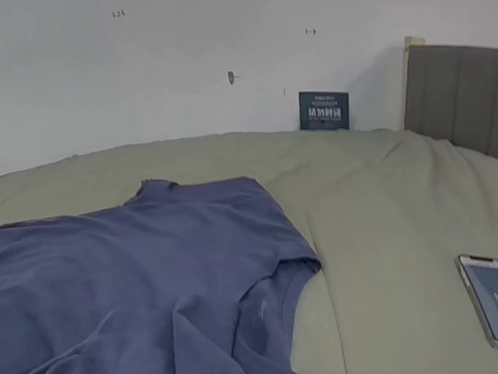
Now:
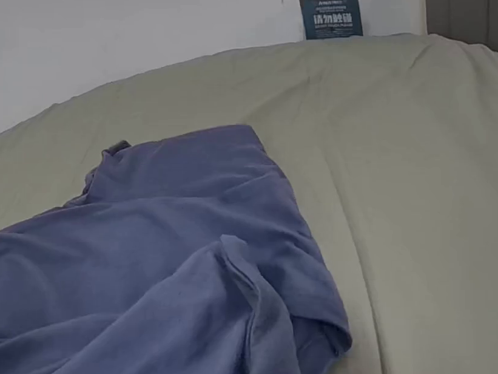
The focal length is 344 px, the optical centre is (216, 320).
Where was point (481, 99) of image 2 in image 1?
[435, 186]
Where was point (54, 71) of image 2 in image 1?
[79, 125]
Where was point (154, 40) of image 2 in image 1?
[171, 113]
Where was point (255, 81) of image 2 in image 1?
[257, 163]
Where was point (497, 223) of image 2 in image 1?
[429, 270]
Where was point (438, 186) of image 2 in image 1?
[388, 247]
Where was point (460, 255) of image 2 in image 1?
[399, 289]
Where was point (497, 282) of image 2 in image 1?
[424, 304]
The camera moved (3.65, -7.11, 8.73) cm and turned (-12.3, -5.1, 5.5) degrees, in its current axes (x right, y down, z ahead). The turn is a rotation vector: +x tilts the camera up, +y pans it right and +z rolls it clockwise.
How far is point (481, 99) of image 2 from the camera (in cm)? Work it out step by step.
In image 1: (435, 186)
Lens distortion: too large to triangulate
Estimated depth ≈ 29.9 cm
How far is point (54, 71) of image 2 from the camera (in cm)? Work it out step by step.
In image 1: (79, 125)
Lens distortion: too large to triangulate
Estimated depth ≈ 82.4 cm
